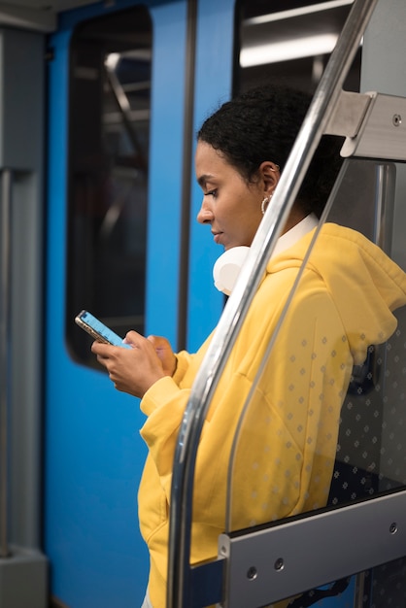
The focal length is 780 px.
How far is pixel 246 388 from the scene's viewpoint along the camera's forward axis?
1.29m

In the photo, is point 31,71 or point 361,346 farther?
point 31,71

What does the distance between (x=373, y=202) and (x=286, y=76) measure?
121 cm

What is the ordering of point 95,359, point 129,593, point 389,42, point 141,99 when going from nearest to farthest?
point 389,42 < point 129,593 < point 95,359 < point 141,99

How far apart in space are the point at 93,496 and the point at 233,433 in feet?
6.18

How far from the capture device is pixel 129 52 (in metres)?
4.46

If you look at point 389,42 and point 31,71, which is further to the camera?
point 31,71

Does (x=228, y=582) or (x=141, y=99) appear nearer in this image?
(x=228, y=582)

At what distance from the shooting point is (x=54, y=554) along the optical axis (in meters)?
3.28

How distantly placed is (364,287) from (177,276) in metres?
1.26

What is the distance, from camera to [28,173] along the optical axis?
3.21 meters

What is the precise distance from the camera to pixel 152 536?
5.15ft

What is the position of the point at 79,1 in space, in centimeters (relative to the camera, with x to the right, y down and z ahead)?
(-45, -109, 283)

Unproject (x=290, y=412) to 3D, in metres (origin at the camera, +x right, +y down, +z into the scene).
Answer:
(0.14, 0.18, 1.28)

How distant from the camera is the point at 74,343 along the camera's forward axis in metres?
3.23

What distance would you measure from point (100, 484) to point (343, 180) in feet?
6.63

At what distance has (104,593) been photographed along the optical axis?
297 cm

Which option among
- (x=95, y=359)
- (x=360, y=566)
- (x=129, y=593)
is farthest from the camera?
(x=95, y=359)

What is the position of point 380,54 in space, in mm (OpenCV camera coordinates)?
(381, -535, 1682)

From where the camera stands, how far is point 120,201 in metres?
8.80

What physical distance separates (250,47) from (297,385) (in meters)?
1.45

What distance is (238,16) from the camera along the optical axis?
2334mm

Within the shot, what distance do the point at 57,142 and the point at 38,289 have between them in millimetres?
610
